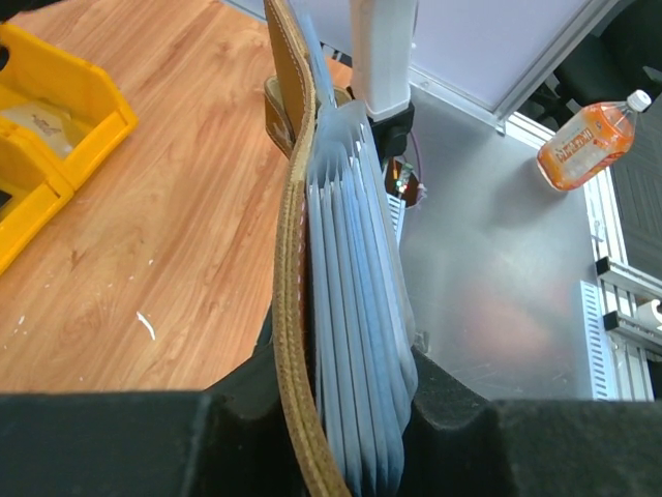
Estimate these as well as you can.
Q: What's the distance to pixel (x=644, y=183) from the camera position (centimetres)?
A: About 277.8 cm
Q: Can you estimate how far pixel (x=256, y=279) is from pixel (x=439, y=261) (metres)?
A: About 0.269 m
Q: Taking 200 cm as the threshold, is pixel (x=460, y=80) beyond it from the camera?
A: No
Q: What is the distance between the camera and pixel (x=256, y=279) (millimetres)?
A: About 525 mm
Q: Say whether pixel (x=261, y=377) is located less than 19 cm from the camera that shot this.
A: Yes
